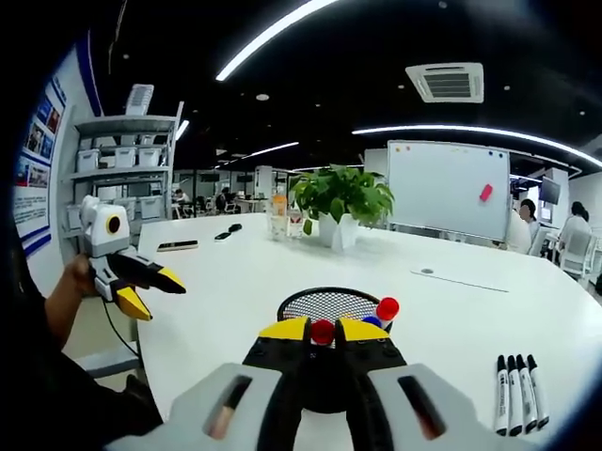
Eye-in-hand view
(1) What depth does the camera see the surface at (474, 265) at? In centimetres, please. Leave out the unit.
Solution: 50.8
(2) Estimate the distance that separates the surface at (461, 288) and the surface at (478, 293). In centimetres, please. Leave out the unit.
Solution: 4.8
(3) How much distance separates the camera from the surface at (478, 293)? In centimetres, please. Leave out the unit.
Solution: 32.5
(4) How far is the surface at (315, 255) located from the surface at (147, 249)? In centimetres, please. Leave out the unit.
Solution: 62.7
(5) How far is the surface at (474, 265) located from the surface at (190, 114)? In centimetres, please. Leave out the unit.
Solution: 476.1
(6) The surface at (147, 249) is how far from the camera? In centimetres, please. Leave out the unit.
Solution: 53.2
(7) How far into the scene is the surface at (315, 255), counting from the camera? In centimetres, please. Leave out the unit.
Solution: 62.7
